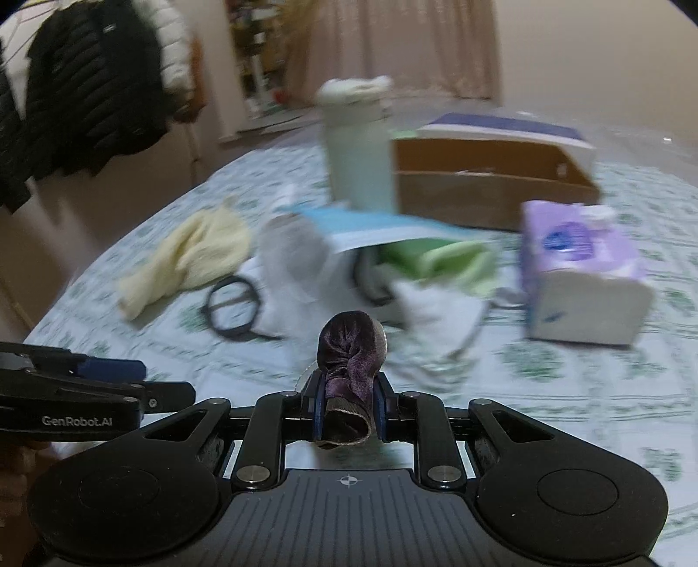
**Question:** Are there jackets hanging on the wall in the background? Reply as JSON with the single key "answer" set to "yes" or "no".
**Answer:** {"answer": "yes"}

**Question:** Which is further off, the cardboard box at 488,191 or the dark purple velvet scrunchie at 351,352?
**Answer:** The cardboard box

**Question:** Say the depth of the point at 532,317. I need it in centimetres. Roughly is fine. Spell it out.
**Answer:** Twenty-one centimetres

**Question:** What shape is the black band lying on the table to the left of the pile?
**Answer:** A round ring

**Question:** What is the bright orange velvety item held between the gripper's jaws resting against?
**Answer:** The velvety item is dark purple, not orange

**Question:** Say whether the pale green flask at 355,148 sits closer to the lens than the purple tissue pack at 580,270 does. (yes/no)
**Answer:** No

